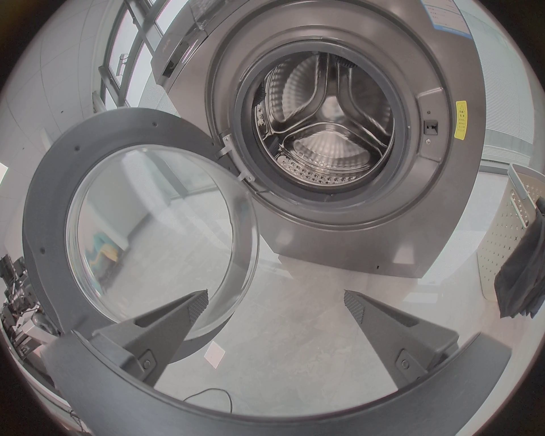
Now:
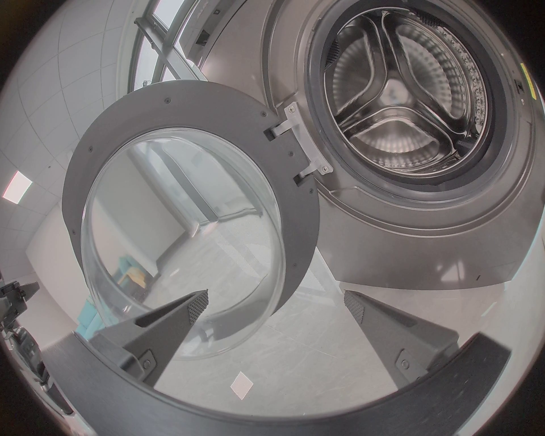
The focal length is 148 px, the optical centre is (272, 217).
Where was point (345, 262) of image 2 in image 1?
[276, 239]
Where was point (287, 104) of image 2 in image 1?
[224, 134]
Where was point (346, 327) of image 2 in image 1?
[277, 287]
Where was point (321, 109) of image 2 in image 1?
[244, 143]
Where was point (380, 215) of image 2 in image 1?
[288, 210]
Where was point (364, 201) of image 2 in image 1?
[277, 201]
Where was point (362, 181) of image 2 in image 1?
[273, 188]
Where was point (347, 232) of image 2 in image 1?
[271, 219]
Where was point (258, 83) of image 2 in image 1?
[206, 117]
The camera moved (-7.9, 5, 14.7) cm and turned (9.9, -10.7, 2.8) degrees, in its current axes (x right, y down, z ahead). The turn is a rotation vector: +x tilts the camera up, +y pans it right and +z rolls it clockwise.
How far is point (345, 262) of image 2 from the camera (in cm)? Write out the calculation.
In image 1: (276, 239)
Lens distortion: too large to triangulate
Estimated depth ≈ 37.6 cm
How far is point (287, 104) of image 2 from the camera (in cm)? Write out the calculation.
In image 1: (224, 134)
Lens distortion: too large to triangulate
Estimated depth ≈ 19.8 cm
